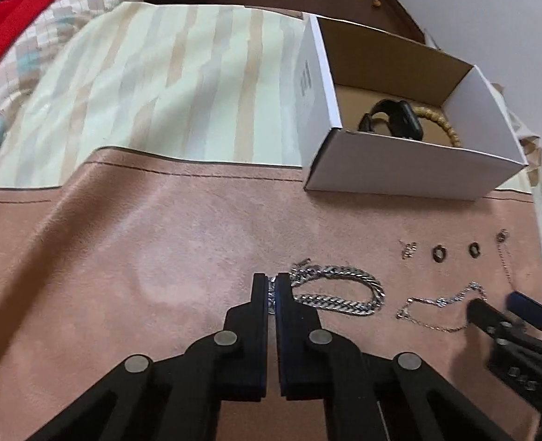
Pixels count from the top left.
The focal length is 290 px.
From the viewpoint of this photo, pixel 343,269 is 19.0 cm away.
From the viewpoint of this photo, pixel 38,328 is 13.8 cm away.
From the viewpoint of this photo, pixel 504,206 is 24.0 cm away.
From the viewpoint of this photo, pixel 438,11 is 89.7 cm away.
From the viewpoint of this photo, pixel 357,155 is 16.3 cm away.
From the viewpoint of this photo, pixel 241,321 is 8.2 cm away.
